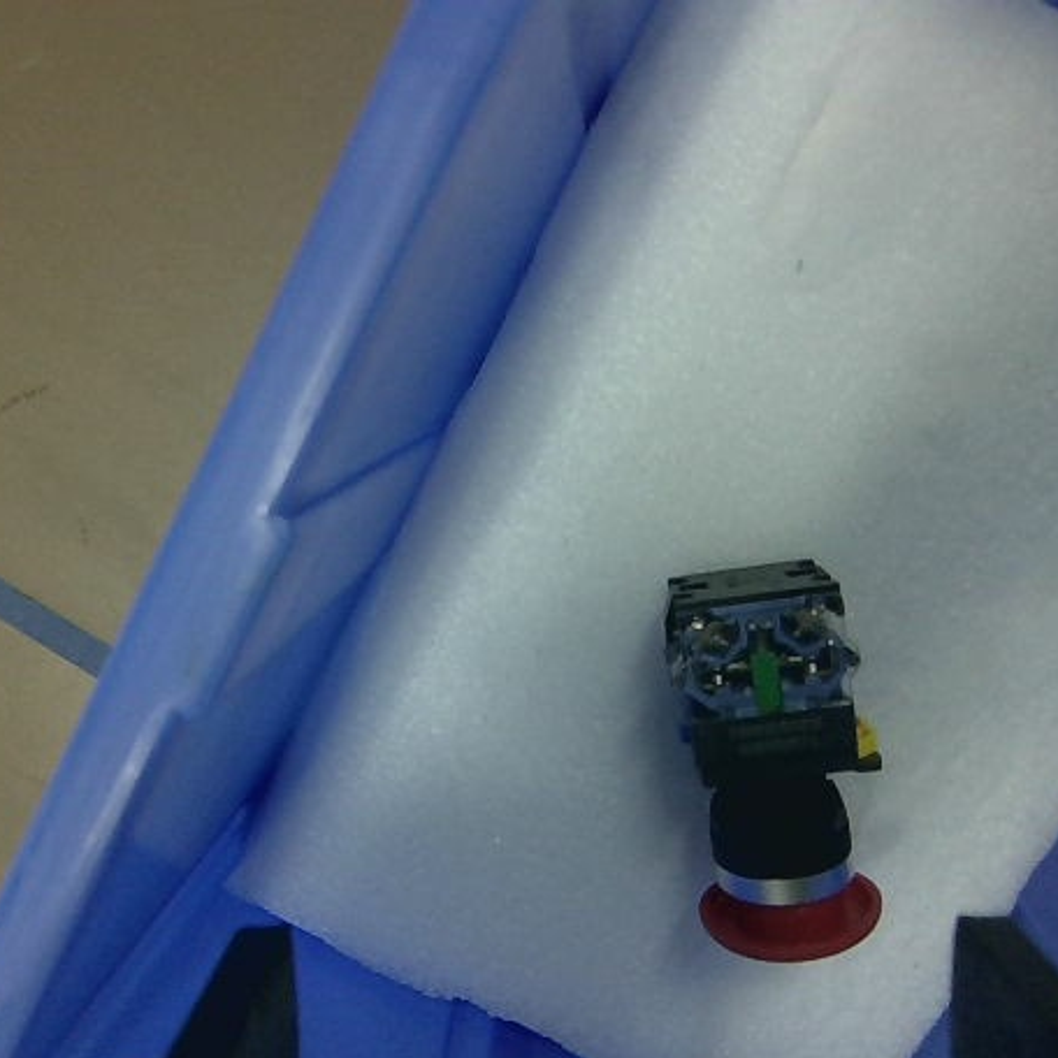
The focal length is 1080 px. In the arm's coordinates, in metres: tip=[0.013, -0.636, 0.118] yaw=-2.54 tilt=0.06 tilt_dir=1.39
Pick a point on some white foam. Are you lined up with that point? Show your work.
White foam: at (892, 295)
Spot straight below the gripper: (604, 748)
Offset right in the image ≈ 0.061 m
Offset up in the image ≈ 0.100 m
Image right, in the arm's axes = (cos(yaw), sin(yaw)) = (cos(-2.54), sin(-2.54)) = (-0.824, -0.566)
Image up, in the arm's axes = (-sin(yaw), cos(yaw)) = (0.566, -0.824)
Move = offset right × image right + offset up × image up = 0.061 × (-0.824, -0.566) + 0.100 × (0.566, -0.824) = (0.006, -0.117) m
Goal = tip + move = (0.013, -0.636) + (0.006, -0.117) = (0.019, -0.753) m
Length of the move = √(0.006² + (-0.117)²) = 0.117 m
Lined up (within 0.02 m)? 0.117 ≥ 0.02, so no
